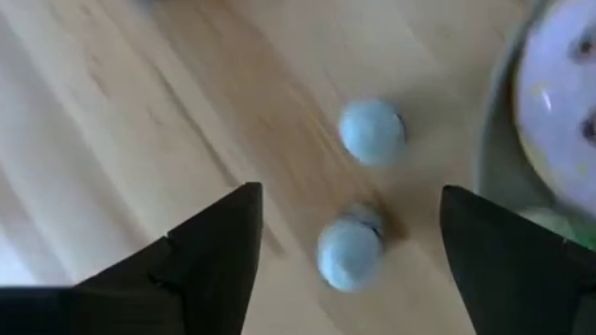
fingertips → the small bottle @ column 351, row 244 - 1.6cm.
